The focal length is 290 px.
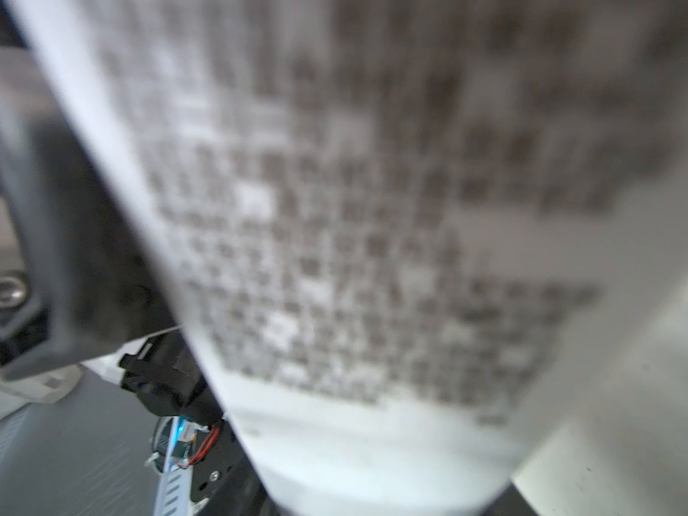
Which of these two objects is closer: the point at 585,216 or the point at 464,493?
the point at 585,216

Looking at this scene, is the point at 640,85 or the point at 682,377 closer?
the point at 640,85

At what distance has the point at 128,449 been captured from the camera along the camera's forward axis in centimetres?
44.0

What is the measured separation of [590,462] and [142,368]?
420mm

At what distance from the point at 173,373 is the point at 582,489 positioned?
39.2 cm

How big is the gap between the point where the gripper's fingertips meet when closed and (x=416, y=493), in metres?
0.037

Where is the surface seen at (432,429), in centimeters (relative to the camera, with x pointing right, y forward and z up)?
(1.6, 5.2, -2.9)

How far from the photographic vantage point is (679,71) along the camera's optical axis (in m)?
0.025

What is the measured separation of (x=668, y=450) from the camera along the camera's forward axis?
21.0cm

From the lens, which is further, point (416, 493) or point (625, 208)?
point (416, 493)

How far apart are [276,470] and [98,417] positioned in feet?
2.054

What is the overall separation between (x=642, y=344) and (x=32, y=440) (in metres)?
0.888

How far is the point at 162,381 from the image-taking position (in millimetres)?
320

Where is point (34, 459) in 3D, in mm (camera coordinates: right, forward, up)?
(-488, 505, -298)

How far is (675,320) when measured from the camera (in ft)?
0.863

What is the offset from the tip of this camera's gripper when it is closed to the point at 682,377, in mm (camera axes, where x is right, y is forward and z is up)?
(293, 139, -50)

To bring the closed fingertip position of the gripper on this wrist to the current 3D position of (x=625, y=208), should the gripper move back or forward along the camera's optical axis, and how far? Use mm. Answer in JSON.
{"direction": "back", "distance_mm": 63}

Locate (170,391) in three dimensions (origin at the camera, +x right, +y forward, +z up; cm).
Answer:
(-18.6, 33.0, -13.4)

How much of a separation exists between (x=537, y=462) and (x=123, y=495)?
48.2 cm

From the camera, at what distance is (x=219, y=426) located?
386mm

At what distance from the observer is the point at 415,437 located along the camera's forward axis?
0.173ft

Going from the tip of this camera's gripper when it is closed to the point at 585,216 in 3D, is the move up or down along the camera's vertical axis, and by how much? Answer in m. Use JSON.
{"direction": "up", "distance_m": 0.054}

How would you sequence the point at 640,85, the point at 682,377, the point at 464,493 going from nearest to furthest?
the point at 640,85 → the point at 464,493 → the point at 682,377

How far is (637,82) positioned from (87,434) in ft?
2.277

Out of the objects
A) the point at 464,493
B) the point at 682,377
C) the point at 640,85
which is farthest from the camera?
the point at 682,377

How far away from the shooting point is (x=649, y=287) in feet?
0.121

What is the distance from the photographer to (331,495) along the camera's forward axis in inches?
2.51
